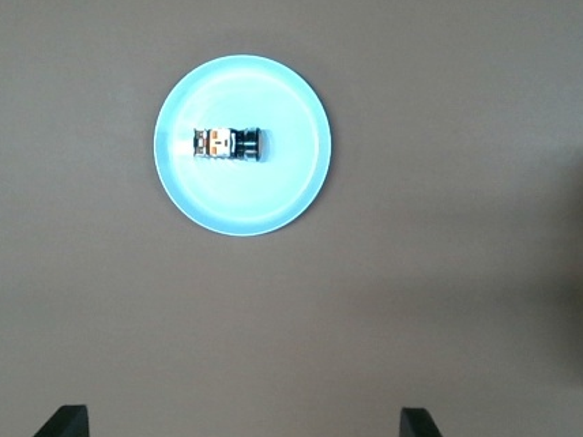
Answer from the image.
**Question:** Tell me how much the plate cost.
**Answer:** The photo doesn't show what the plate cost, so I can't tell.

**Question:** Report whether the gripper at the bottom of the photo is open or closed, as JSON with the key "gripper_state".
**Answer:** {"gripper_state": "open"}

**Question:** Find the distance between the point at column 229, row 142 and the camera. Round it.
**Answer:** Around 54 cm.

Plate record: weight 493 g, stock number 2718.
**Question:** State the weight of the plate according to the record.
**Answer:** The record gives the plate's weight as 493 g.

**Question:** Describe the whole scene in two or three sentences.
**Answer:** A round, light blue plate sits on a plain grey-brown surface, with a small black, white and orange object on it. Two dark gripper tips show at the bottom edge, and a soft shadow falls on the right side.

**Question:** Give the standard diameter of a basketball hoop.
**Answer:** 18 inches (about 46 cm)

